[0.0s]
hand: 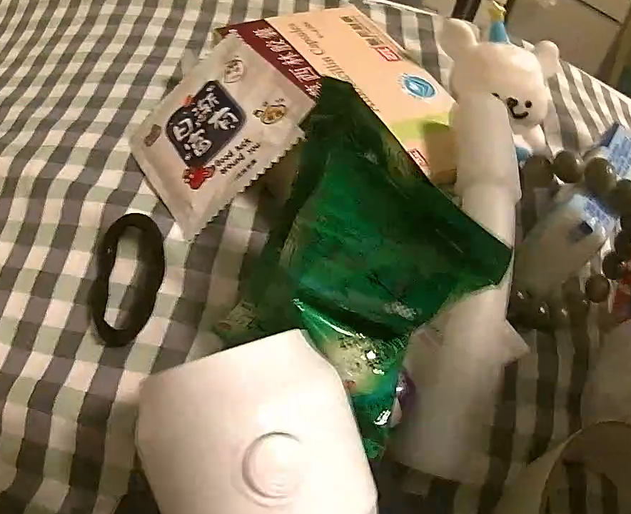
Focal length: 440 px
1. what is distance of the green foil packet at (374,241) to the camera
roughly 10.3 cm
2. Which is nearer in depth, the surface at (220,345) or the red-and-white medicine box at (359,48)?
the surface at (220,345)
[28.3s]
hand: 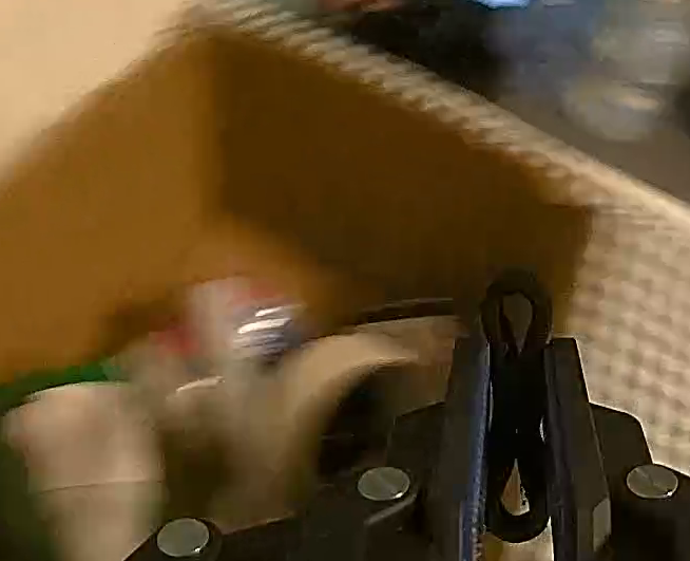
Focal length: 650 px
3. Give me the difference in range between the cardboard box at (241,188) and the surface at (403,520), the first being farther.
roughly 29.9 cm
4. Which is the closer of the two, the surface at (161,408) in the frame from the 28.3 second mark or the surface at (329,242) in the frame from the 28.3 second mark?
the surface at (161,408) in the frame from the 28.3 second mark
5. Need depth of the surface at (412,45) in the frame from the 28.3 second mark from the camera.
roughly 146.1 cm
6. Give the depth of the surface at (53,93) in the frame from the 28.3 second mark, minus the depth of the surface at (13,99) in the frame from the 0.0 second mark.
25.4 cm
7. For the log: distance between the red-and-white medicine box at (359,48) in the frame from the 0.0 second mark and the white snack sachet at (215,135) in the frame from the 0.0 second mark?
roughly 7.4 cm
